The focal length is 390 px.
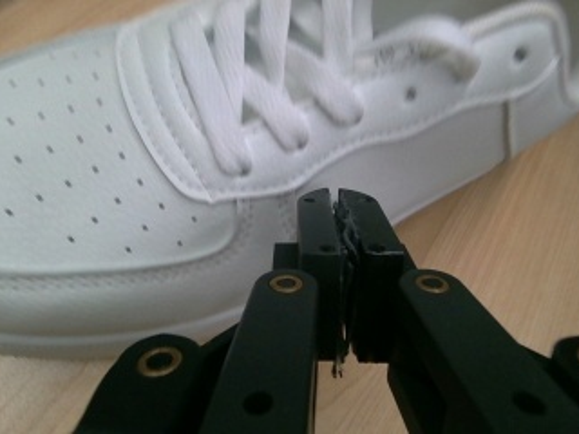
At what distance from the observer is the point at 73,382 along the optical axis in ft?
0.435

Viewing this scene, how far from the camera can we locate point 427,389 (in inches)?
2.65

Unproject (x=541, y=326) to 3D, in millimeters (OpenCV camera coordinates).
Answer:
(128, 56, 197)

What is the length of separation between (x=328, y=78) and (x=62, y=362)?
12.6cm

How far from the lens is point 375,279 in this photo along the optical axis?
77 mm

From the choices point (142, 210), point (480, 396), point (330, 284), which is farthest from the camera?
point (142, 210)

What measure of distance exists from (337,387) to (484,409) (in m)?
0.120

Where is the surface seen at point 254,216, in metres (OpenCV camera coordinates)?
(-0.009, 0.000, 0.106)

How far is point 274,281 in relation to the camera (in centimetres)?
7.2

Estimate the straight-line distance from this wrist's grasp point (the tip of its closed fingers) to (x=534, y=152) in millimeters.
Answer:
192

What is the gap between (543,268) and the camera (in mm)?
209

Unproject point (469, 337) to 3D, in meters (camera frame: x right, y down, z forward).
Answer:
(0.027, 0.018, 0.057)

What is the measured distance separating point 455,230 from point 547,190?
0.078 metres

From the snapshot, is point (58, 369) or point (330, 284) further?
point (58, 369)

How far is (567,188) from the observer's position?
236 millimetres

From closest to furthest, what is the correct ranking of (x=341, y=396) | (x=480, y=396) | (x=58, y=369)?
(x=480, y=396) → (x=58, y=369) → (x=341, y=396)

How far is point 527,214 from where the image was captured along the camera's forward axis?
219mm

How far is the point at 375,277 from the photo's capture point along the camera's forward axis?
0.077 m

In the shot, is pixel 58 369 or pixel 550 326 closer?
pixel 58 369

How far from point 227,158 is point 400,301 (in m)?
0.055

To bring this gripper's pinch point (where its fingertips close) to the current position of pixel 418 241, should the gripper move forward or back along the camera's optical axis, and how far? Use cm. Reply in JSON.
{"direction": "forward", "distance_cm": 8.0}

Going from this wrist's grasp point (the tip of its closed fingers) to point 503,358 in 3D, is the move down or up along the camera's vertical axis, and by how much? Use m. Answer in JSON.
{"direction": "down", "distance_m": 0.017}

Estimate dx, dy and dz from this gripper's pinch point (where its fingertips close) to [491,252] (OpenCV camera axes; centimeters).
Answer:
(9.4, 1.6, 9.1)

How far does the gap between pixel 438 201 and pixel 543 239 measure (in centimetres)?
6.9

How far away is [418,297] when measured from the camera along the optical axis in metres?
0.067

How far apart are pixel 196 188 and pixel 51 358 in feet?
0.273

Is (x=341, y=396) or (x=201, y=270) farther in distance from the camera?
(x=341, y=396)
